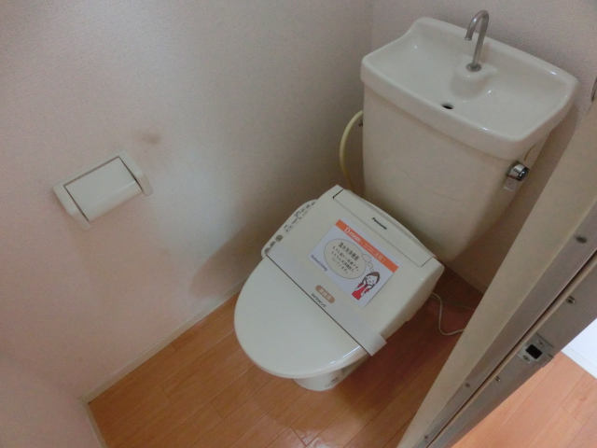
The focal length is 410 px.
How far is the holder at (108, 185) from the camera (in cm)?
87.8
